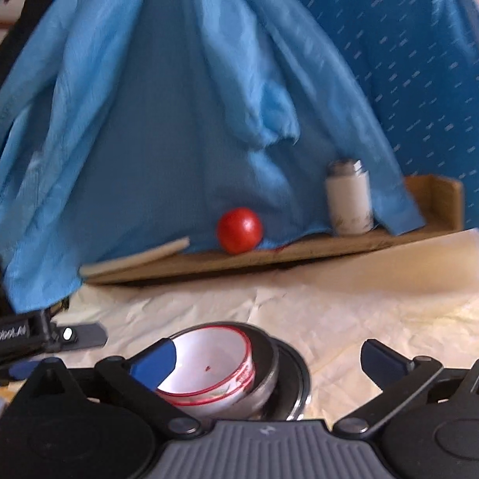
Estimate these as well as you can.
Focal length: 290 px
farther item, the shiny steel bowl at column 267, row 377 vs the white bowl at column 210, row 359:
white bowl
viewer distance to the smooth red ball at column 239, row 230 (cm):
42.4
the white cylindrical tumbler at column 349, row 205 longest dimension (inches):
4.3
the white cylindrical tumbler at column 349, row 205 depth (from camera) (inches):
16.0
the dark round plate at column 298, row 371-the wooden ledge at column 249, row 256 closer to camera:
dark round plate
